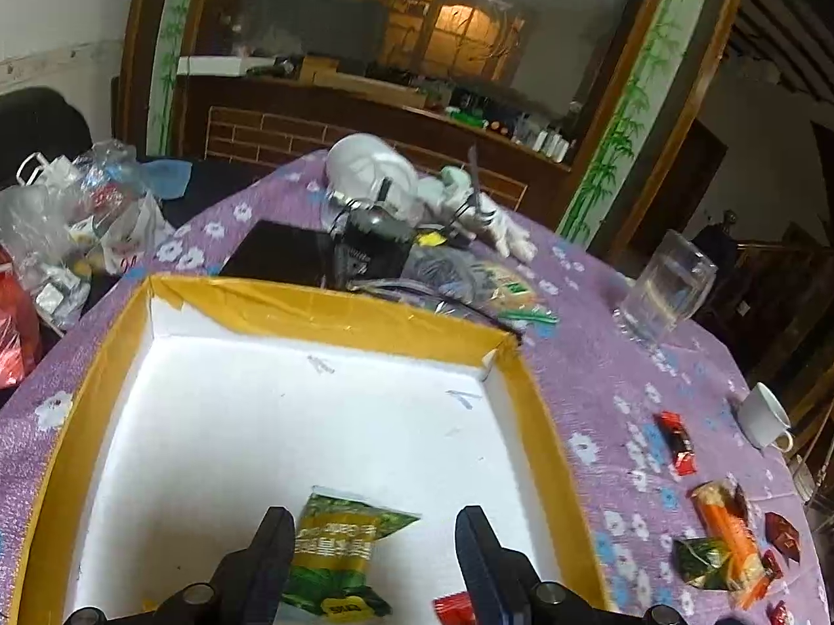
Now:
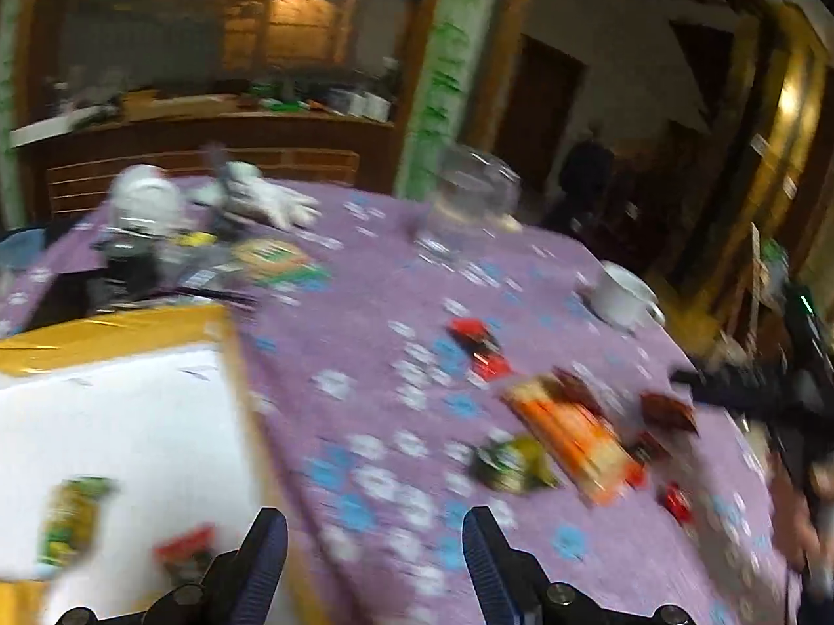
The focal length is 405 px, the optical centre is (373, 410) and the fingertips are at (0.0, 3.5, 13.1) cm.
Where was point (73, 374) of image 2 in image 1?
[310, 351]
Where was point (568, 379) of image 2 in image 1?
[742, 493]
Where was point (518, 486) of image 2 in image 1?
[702, 583]
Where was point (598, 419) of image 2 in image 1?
[749, 533]
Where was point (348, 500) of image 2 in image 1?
[616, 575]
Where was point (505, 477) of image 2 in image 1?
[702, 574]
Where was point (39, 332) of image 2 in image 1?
[274, 286]
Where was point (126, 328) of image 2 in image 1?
[403, 324]
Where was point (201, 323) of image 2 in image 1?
[488, 348]
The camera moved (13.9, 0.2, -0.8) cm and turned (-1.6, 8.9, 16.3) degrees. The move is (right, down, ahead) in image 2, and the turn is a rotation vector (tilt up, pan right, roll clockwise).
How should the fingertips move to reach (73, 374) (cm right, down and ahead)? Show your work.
Match in image 1: (310, 351)
Lens distortion: too large to triangulate
Estimated depth ≈ 24.0 cm
Right of the camera ≈ -22.3 cm
Down from the camera ≈ -2.7 cm
From the fingertips = (right, down, depth) − fingertips = (-22.3, -2.7, 24.0) − (0.0, 3.5, 13.1) = (-22.3, -6.2, 10.9) cm
Would closing now pinch that exact spot? no
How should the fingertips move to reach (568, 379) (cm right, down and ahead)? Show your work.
Match in image 1: (742, 493)
Lens distortion: too large to triangulate
Estimated depth ≈ 30.1 cm
Right of the camera ≈ 15.8 cm
Down from the camera ≈ -2.6 cm
From the fingertips = (right, down, depth) − fingertips = (15.8, -2.6, 30.1) − (0.0, 3.5, 13.1) = (15.8, -6.1, 17.0) cm
Would closing now pinch that exact spot? no
